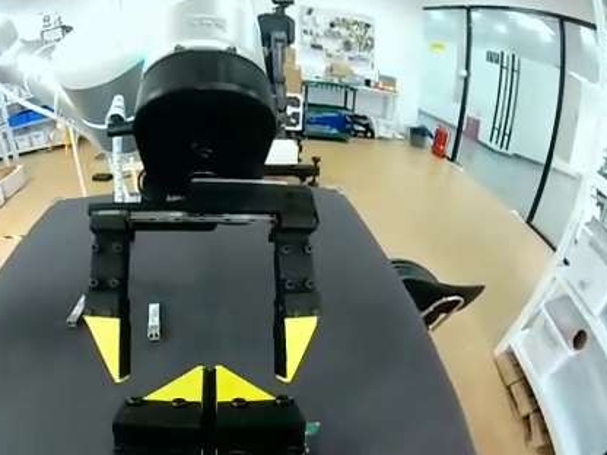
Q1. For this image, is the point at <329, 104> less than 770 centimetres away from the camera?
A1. yes

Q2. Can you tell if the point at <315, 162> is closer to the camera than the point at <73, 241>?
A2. no

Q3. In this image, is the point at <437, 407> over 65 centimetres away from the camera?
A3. no

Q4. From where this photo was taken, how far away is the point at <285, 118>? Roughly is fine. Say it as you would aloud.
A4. two hundred twenty centimetres

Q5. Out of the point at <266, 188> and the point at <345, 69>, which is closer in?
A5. the point at <266, 188>

